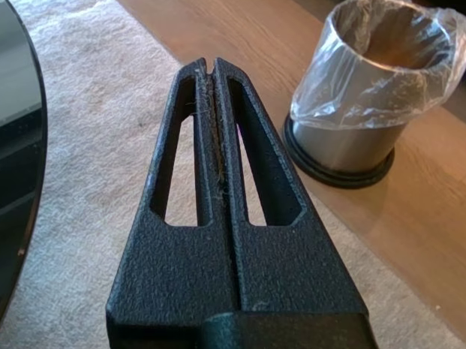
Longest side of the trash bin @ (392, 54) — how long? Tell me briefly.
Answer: I'd put the trash bin @ (392, 54) at 358 mm.
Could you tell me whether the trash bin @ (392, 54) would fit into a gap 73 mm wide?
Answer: No
